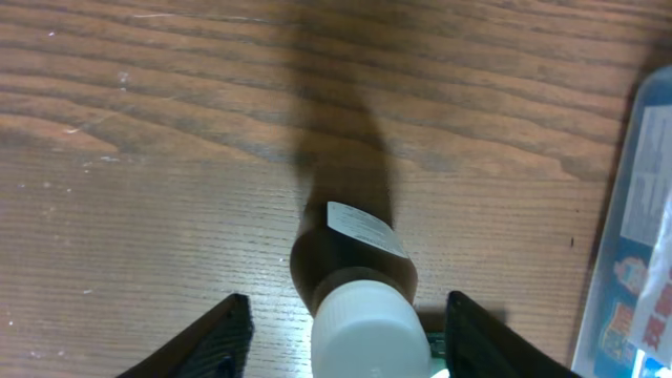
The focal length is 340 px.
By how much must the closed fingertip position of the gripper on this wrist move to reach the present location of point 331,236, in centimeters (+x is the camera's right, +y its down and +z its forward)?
(-0.1, -1.7, 2.8)

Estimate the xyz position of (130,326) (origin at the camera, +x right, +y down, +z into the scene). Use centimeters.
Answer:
(-12.0, 7.9, 19.6)

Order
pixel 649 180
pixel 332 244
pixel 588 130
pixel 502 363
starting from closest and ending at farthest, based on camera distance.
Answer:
pixel 502 363 → pixel 332 244 → pixel 649 180 → pixel 588 130

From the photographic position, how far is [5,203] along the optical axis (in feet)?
0.594

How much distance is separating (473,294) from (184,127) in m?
0.187

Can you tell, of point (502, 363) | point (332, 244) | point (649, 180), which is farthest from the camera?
point (649, 180)

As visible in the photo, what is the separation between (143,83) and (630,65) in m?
0.258

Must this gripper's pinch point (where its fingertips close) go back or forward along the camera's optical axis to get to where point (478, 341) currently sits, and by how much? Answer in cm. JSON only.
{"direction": "back", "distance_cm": 2.9}

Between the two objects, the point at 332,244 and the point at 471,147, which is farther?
the point at 471,147

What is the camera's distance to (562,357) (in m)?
0.209

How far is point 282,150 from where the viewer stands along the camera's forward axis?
18.2 cm

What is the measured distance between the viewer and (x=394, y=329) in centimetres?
7.9

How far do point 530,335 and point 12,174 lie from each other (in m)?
0.307

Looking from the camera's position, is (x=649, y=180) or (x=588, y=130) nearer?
(x=649, y=180)

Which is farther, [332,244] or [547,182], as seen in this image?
[547,182]

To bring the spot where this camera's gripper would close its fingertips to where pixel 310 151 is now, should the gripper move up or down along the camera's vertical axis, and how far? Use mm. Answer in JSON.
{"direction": "up", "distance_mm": 54}

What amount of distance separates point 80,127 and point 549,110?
0.820 ft

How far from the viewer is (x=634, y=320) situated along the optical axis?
0.169 m

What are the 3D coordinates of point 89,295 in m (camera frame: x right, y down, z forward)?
(-0.141, 0.060, 0.192)

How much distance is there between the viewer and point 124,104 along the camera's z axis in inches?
6.89

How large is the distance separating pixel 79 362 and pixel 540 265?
0.908 feet

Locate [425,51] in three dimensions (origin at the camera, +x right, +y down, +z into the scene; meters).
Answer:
(0.046, -0.072, 0.176)

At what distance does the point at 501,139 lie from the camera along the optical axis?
18.5cm

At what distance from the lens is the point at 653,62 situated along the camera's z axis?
0.596 feet

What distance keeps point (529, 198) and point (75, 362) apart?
28.0 cm

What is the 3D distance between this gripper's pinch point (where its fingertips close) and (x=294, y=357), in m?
0.129

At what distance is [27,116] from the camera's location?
0.571ft
